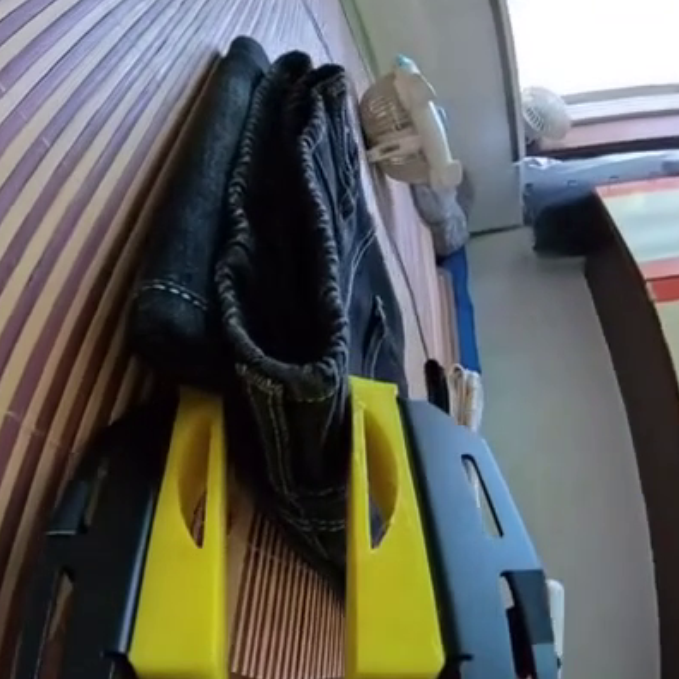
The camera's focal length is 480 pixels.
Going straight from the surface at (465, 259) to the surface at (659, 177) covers 1.02 metres.
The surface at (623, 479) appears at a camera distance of 1.63 metres.
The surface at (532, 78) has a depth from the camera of 2.14 metres.
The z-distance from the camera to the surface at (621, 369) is 1.81 metres.
